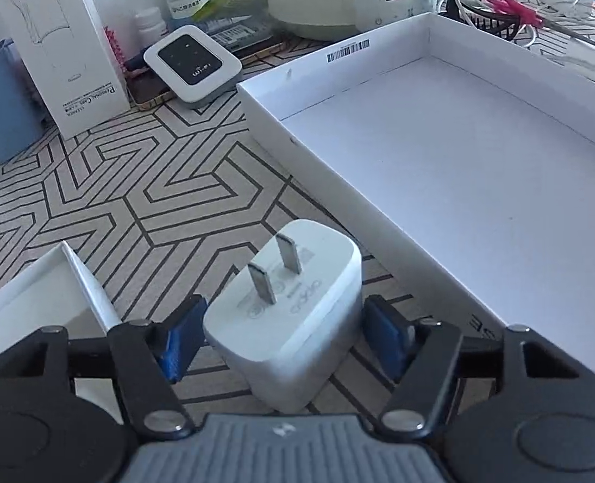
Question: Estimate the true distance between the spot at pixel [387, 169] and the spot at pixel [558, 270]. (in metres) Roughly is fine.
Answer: 0.11

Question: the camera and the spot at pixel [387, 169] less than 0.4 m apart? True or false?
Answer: true

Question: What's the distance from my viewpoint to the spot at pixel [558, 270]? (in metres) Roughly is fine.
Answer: 0.17

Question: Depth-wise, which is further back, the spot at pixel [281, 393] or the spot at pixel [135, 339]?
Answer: spot at pixel [281, 393]

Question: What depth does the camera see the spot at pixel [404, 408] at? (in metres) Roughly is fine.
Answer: 0.07

